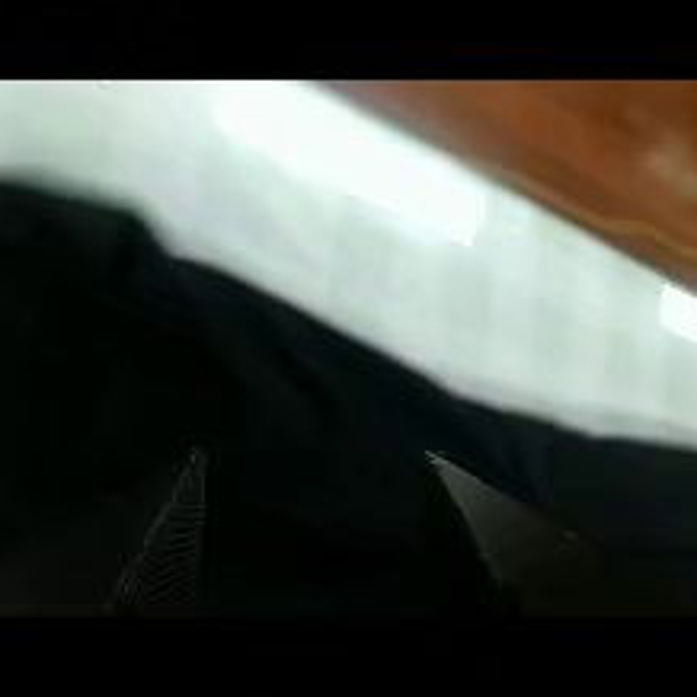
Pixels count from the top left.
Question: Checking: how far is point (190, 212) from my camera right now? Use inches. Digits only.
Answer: 12.4

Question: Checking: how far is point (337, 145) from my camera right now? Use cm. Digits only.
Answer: 37.1

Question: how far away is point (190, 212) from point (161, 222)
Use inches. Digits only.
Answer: 0.5

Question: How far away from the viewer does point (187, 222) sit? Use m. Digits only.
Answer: 0.314

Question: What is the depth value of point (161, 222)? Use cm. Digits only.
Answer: 30.9

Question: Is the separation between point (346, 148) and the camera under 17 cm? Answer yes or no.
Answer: No.

